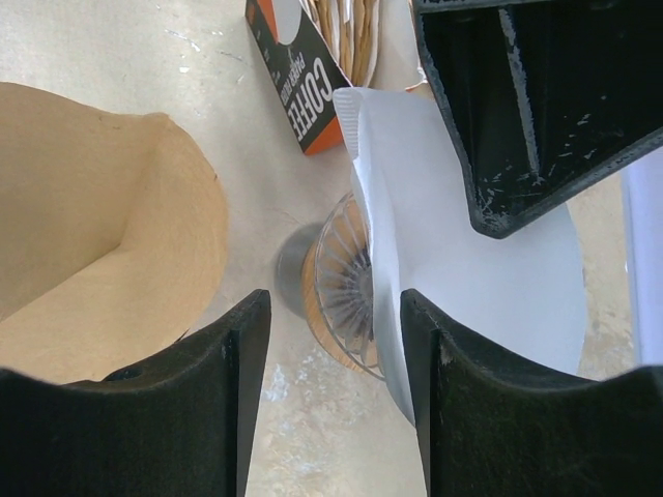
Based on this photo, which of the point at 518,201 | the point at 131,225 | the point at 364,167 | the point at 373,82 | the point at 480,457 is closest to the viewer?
the point at 480,457

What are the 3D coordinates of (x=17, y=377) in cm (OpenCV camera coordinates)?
(-3.0, 1.1, 3.7)

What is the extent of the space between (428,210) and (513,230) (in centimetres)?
4.0

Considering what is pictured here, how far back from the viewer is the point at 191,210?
0.15 meters

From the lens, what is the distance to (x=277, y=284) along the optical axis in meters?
0.36

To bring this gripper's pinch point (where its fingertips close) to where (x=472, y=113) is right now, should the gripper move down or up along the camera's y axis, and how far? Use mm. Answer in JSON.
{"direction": "up", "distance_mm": 55}

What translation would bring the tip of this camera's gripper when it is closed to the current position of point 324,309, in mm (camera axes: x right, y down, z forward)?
(-6, 13, 67)

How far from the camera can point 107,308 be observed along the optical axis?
153mm

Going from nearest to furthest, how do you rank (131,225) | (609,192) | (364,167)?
(364,167)
(131,225)
(609,192)

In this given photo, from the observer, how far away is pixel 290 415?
0.36 m

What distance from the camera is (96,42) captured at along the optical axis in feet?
1.04

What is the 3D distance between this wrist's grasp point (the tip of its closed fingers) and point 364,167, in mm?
48

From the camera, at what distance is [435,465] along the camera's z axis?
0.10 m

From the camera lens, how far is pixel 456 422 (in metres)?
0.08

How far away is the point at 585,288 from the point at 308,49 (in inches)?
14.63

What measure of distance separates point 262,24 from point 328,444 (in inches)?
14.33

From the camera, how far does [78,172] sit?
0.15 meters

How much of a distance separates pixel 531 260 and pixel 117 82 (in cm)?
33.2

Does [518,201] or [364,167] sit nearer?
[518,201]

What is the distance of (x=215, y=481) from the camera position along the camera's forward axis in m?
0.08

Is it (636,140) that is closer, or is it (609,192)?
(636,140)

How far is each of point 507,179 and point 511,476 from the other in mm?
83

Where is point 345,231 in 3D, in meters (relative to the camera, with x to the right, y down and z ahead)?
(0.004, -0.012, 0.222)

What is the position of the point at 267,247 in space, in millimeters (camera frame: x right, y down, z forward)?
(-62, -5, 356)

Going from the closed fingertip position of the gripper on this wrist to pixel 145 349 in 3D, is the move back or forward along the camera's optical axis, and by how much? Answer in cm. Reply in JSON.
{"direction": "back", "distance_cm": 2.0}

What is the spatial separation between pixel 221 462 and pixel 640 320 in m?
0.56

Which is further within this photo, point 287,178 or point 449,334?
point 287,178
